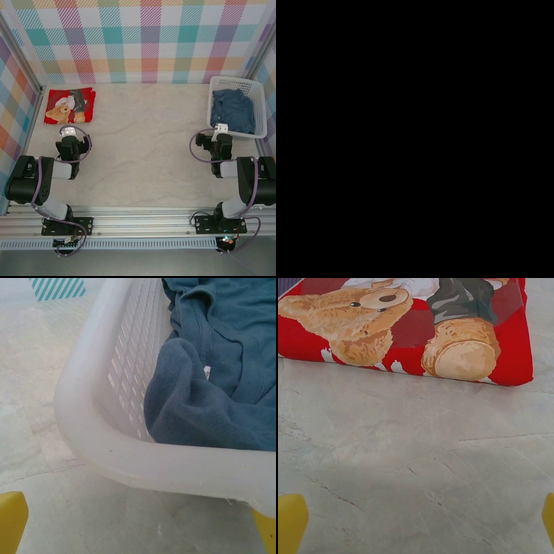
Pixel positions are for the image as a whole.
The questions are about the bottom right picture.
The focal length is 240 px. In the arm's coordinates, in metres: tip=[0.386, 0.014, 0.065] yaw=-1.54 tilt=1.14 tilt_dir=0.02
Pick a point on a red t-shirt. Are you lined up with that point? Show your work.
Red t-shirt: pixel (402, 327)
Where the gripper would land, going straight down: (421, 536)
Offset right in the picture ≈ -0.016 m
Offset up in the picture ≈ 0.152 m
Picture right, in the arm's axes = (cos(yaw), sin(yaw)) = (cos(-1.54), sin(-1.54)) = (0.031, -1.000)
Picture up, in the arm's axes = (-sin(yaw), cos(yaw)) = (1.000, 0.031)
Move = offset right * picture right + offset up * picture up = -0.016 * (0.031, -1.000) + 0.152 * (1.000, 0.031) = (0.152, 0.021) m
New position = tip + move = (0.386, 0.014) + (0.152, 0.021) = (0.538, 0.035) m
Distance to move = sqrt(0.152^2 + 0.021^2) = 0.153 m
Lined up (within 0.02 m)? 0.153 >= 0.02, so no
